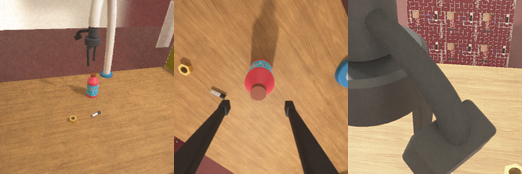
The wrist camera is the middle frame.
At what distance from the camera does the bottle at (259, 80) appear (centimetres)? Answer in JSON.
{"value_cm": 20.6}
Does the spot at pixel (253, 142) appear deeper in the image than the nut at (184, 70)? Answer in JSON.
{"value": true}
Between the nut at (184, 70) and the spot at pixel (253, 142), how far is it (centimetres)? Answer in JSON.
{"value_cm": 39.1}
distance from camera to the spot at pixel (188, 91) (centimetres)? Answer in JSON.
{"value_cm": 36.9}
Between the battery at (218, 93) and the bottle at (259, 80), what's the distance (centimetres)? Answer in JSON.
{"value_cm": 20.7}
